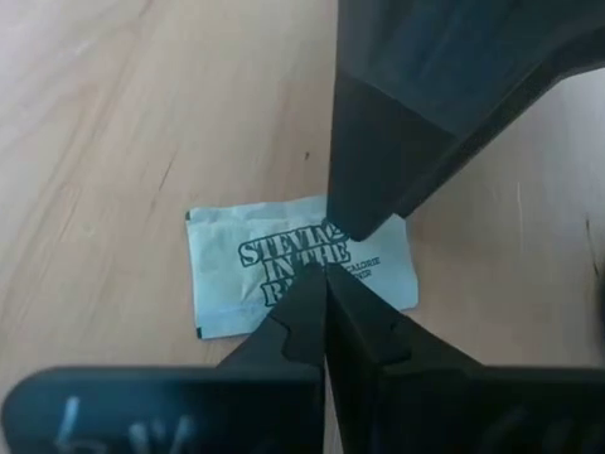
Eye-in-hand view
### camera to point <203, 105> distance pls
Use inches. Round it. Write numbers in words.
Four inches.

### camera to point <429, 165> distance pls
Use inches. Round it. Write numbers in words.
Four inches.

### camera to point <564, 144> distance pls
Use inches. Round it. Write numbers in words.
Six inches.

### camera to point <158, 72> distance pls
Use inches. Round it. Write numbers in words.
Four inches.

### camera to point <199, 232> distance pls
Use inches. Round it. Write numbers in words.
Four inches.

